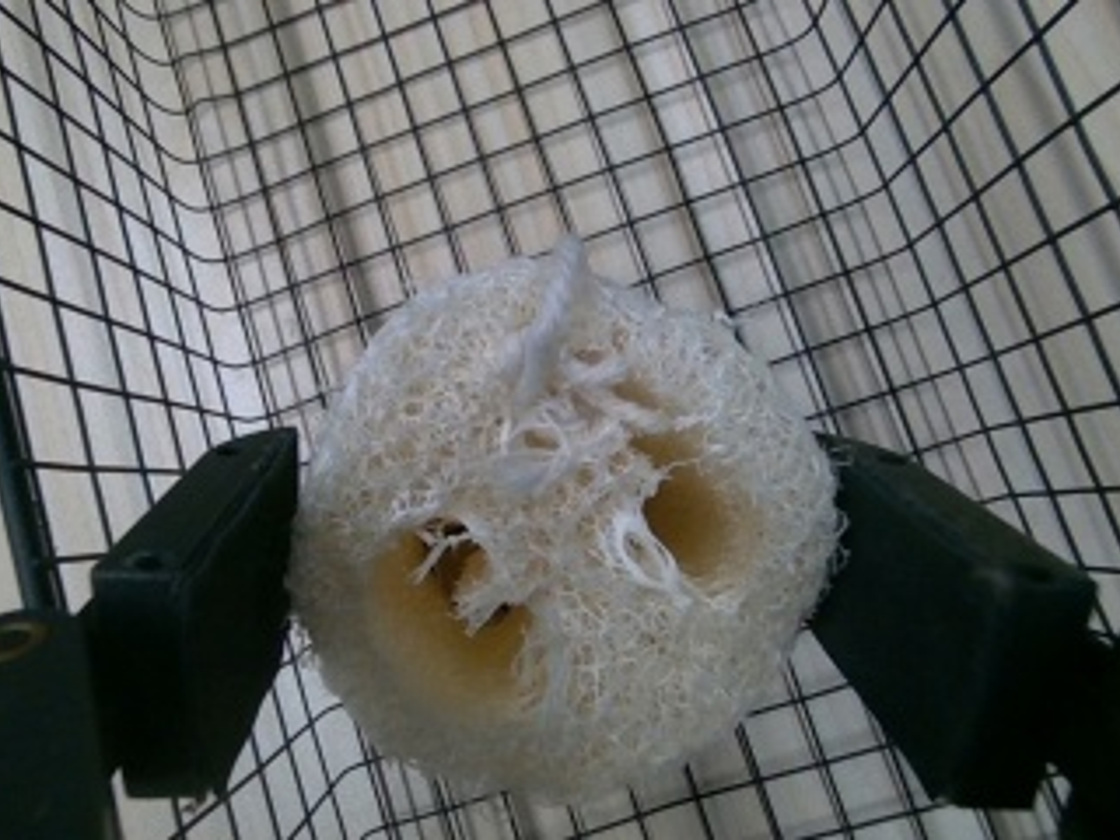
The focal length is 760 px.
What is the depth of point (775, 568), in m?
0.071
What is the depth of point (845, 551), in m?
0.080
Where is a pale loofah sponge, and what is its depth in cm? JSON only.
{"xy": [561, 551], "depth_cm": 7.1}
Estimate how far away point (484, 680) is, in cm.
7.5
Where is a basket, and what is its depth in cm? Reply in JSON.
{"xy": [897, 180], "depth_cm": 15.9}
